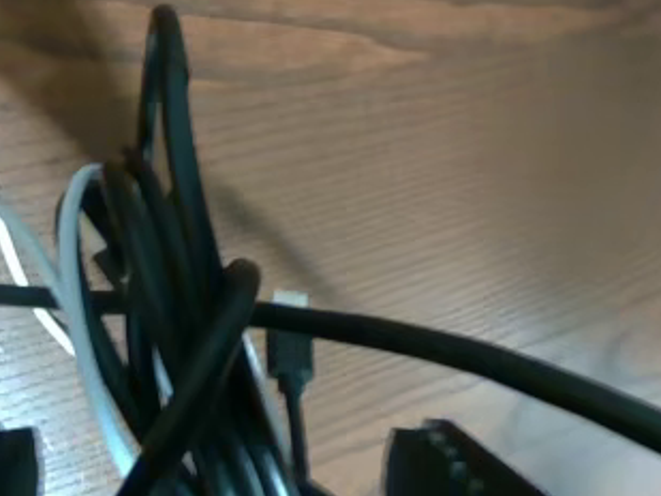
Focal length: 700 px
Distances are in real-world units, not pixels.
Input: How far would I have to move to get from pixel (x=531, y=9) to pixel (x=212, y=56) in a straight line?
Output: 17.1 cm
Input: How far do you reckon pixel (x=214, y=5) is from pixel (x=317, y=11)?
Output: 4.4 cm
Input: Given pixel (x=206, y=3) and pixel (x=597, y=221), return the one closer to the camera.
Output: Pixel (x=206, y=3)
Input: Tell me how far into the scene pixel (x=214, y=5) sits, measured from the camera.
Output: 22.2 cm
